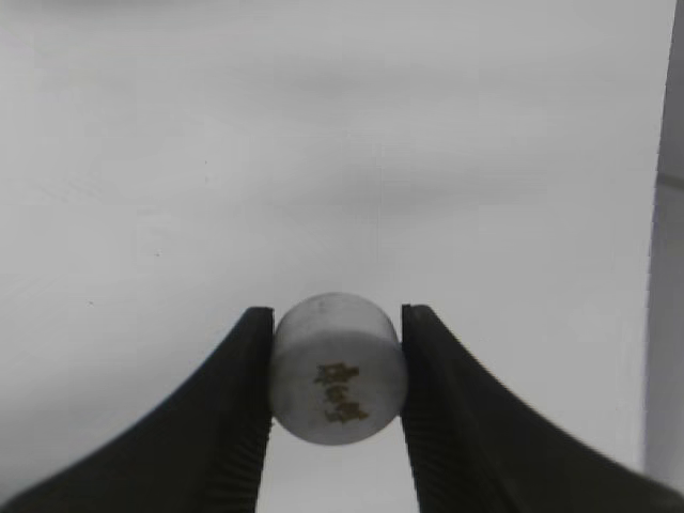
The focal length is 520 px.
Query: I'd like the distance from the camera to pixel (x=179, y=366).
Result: 339 millimeters, roughly.
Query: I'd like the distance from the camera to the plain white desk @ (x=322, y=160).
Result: 333 millimeters, roughly.
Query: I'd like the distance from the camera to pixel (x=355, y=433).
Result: 105 millimeters, roughly.
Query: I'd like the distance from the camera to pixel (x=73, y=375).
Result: 323 millimeters, roughly.
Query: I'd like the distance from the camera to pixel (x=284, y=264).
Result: 342 millimeters, roughly.
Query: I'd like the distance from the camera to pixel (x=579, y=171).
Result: 383 millimeters, roughly.
